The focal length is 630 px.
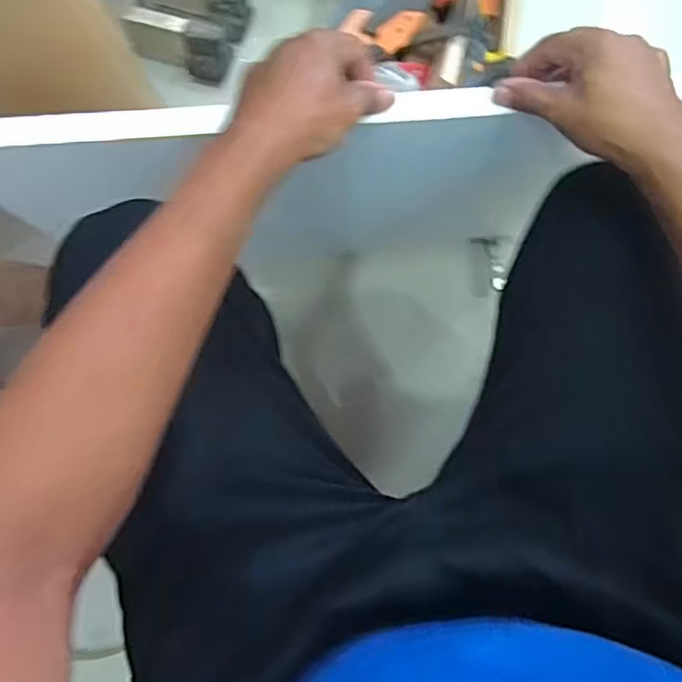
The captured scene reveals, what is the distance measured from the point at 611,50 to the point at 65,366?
37.1cm

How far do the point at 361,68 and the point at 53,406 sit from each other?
0.30m

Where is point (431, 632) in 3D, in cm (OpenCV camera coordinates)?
(5.2, 16.0, 40.0)

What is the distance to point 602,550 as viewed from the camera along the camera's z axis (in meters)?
0.42

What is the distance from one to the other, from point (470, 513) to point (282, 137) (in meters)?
0.26

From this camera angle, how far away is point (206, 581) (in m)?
0.41

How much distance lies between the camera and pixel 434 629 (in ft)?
1.33

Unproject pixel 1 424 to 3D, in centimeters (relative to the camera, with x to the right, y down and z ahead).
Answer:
(-15.3, 3.4, 30.2)

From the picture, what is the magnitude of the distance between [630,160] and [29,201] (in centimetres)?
49.9

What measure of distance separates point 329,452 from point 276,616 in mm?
117

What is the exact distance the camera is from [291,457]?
1.483ft

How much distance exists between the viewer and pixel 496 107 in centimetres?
44.5

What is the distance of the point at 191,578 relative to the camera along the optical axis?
410mm

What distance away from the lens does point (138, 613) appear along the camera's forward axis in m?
0.45

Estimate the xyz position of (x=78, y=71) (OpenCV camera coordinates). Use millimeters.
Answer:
(-265, -273, 602)

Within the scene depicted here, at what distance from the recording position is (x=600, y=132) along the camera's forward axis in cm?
38.2

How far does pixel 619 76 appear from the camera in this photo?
1.224ft
